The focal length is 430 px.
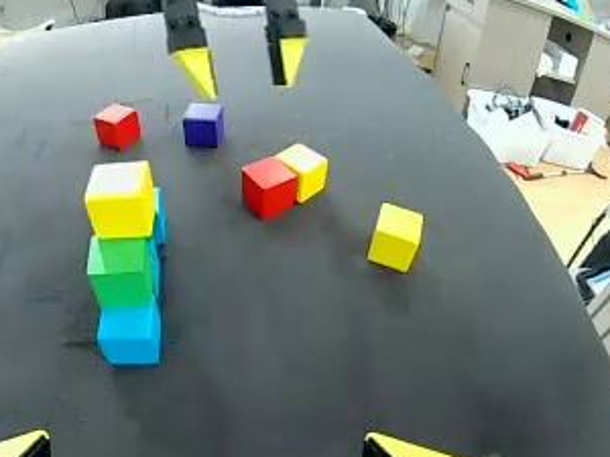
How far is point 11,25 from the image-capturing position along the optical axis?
2458mm

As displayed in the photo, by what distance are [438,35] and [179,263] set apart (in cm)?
231.8

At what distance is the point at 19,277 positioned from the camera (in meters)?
0.256

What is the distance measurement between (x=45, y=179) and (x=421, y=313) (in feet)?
1.089

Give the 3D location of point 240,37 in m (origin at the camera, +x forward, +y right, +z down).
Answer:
(0.598, -0.082, -0.290)

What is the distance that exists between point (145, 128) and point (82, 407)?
287 millimetres

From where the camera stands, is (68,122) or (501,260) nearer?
(501,260)

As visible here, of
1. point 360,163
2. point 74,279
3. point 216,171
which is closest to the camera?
point 74,279

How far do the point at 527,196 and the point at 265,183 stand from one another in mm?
1816

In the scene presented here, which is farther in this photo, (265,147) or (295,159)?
(265,147)

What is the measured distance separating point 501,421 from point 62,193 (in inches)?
14.80

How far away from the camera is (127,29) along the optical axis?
2.038 ft

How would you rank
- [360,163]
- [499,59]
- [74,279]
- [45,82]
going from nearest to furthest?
[74,279] < [360,163] < [45,82] < [499,59]

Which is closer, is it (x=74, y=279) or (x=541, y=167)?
(x=74, y=279)

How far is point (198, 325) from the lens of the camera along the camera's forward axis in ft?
0.820

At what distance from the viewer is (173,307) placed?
0.257m

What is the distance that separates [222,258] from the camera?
0.953 feet

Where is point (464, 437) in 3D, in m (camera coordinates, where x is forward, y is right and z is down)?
(0.219, 0.100, 0.116)

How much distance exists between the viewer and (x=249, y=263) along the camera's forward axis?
291mm

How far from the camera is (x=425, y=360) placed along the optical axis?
0.831 feet

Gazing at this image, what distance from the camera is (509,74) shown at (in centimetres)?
188.5

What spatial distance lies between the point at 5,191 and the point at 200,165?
18.3cm

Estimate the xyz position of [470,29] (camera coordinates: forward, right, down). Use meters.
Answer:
(1.799, 0.837, -0.955)
